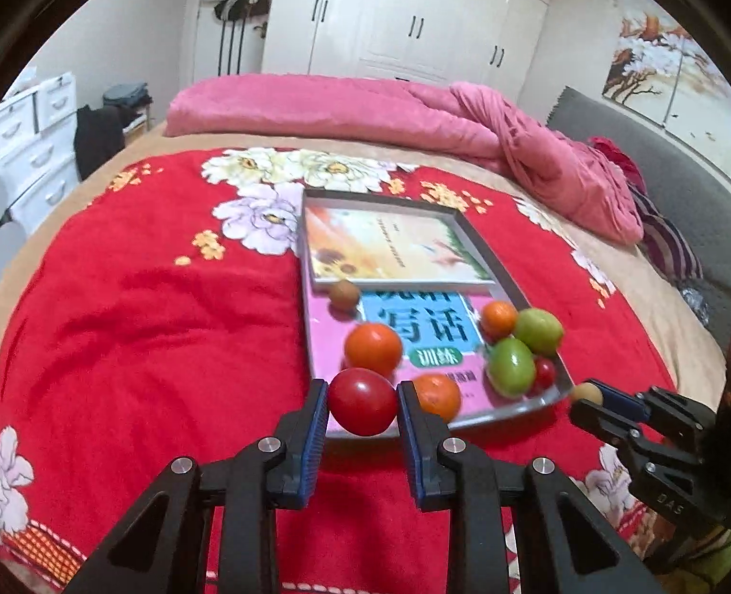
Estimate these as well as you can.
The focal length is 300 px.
Question: I'd like the distance from the camera to point 582,325. (Unit: inches) Answer in JSON.
Answer: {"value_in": 12.8}

Question: Is point 271,83 nearer to the camera than point 213,435, or the other way round? Answer in JSON.
Answer: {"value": "point 213,435"}

Question: Quick one: depth of point 150,137? (Unit: inches) Answer in JSON.
Answer: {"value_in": 21.4}

Question: Which is at a greater distance from the camera, point 525,480 or point 304,144? Answer in JSON.
Answer: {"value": "point 304,144"}

